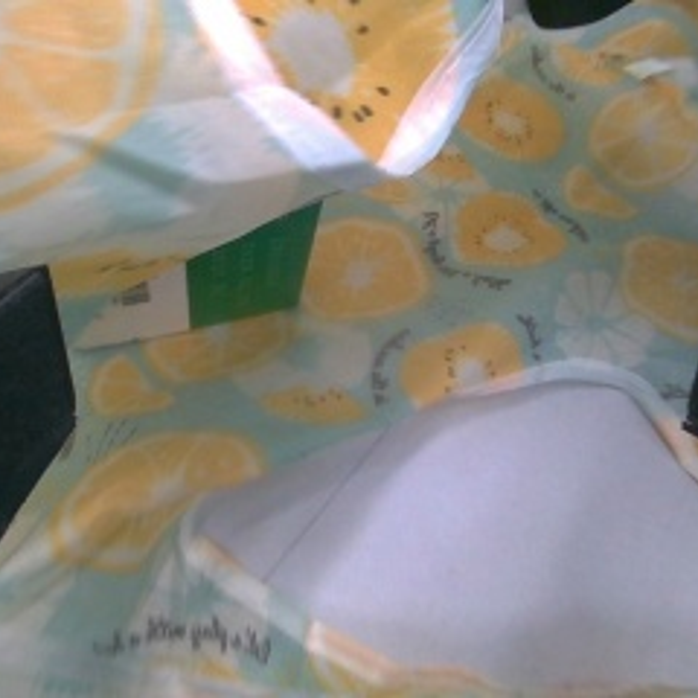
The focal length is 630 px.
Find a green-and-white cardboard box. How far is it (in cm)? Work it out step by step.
Position in the image: (239, 283)
Edges: (103, 345), (309, 251)
Size in the image = sqrt((309 - 103)**2 + (345 - 251)**2) = 226 px
Physical size ~ 7.2 cm
Distance from the camera = focal length * physical size / size in the image = 630 * 7.2 / 226 = 20.1 cm
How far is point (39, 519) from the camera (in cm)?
17.4
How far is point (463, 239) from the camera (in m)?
0.243
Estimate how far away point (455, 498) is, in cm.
20.0
